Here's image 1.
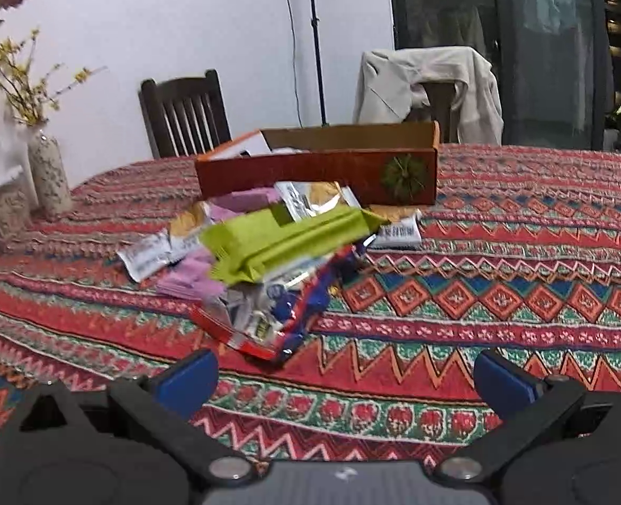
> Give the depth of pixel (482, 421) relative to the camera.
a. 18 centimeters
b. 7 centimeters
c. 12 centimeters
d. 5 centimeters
a. 18 centimeters
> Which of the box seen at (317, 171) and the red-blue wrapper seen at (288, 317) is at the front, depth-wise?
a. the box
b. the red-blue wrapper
b. the red-blue wrapper
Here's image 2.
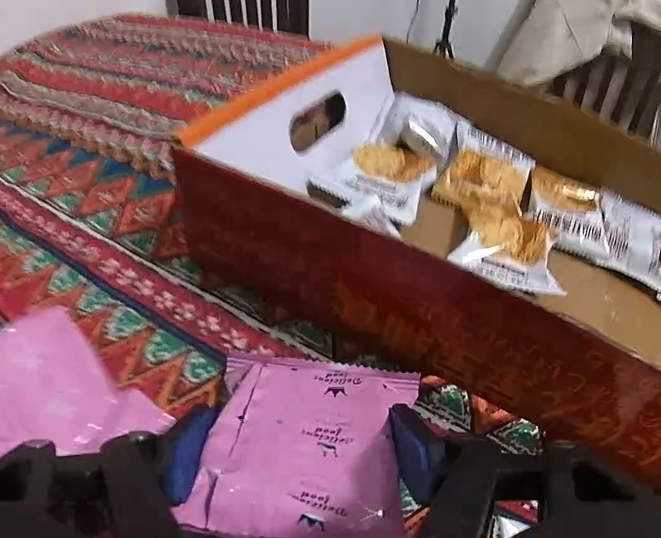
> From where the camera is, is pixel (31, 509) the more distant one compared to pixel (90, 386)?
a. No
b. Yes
a. No
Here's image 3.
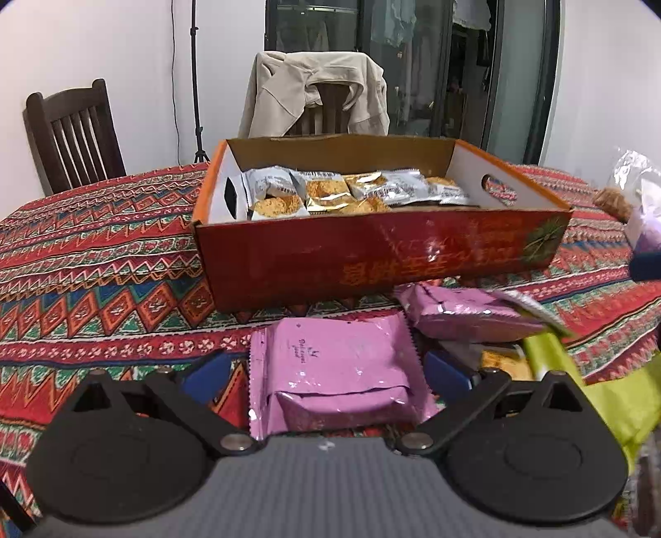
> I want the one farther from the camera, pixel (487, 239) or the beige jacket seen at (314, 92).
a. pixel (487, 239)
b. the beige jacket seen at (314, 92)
b. the beige jacket seen at (314, 92)
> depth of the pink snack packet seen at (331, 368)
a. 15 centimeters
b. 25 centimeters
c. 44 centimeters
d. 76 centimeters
a. 15 centimeters
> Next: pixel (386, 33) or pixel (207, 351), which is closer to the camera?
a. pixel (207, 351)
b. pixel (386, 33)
a. pixel (207, 351)
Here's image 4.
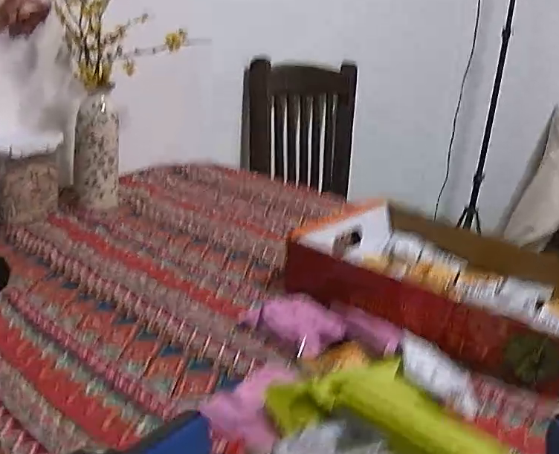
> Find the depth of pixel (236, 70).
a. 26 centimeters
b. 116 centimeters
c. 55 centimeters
b. 116 centimeters
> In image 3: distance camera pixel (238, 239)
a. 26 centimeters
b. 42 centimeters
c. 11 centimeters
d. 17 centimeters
d. 17 centimeters
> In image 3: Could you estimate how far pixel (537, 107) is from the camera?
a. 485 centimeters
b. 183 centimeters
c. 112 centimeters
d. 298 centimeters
b. 183 centimeters
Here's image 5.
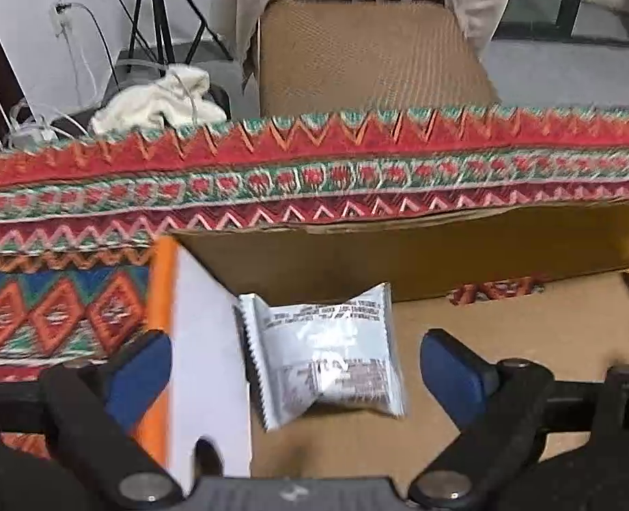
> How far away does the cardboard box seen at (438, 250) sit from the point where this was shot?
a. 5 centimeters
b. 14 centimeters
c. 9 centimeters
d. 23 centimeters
d. 23 centimeters
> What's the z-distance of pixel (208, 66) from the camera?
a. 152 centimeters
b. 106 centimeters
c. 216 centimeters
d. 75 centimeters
a. 152 centimeters
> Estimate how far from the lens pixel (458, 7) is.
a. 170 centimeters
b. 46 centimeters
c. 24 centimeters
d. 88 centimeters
d. 88 centimeters
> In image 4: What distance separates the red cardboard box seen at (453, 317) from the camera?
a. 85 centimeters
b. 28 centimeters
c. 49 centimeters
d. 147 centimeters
c. 49 centimeters
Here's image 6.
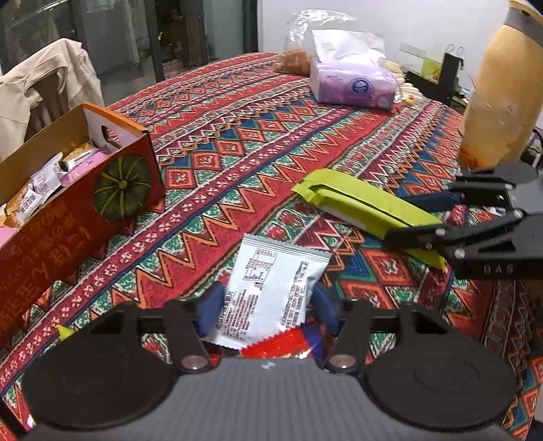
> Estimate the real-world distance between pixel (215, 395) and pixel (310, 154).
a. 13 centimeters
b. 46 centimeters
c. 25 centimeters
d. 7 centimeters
c. 25 centimeters
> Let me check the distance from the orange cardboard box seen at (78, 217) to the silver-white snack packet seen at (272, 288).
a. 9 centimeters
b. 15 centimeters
b. 15 centimeters
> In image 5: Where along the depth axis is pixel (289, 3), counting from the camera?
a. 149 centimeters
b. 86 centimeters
b. 86 centimeters
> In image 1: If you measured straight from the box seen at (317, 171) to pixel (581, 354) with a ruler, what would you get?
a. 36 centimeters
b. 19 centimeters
a. 36 centimeters
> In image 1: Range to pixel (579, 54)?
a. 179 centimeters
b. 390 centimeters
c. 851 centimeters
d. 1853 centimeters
a. 179 centimeters
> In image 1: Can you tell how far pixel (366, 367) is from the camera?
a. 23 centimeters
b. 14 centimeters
a. 23 centimeters
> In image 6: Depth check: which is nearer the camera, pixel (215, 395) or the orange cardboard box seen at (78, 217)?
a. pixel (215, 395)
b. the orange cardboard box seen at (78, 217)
a. pixel (215, 395)
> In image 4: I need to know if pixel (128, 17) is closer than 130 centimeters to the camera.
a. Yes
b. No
a. Yes
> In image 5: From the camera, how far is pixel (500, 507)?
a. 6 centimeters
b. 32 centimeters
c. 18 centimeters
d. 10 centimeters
a. 6 centimeters
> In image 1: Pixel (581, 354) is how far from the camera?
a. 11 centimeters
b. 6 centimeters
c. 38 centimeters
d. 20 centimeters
d. 20 centimeters
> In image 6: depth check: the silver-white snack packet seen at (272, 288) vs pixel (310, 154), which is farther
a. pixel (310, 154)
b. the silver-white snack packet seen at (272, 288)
a. pixel (310, 154)
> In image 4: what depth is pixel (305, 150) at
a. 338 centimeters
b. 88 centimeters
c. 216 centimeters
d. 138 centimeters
d. 138 centimeters
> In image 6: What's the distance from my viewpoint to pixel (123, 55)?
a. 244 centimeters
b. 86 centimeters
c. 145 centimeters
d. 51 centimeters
c. 145 centimeters
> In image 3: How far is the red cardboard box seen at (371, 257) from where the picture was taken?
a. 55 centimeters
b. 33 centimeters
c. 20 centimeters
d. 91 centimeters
c. 20 centimeters
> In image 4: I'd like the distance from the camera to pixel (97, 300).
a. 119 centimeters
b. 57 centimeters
b. 57 centimeters
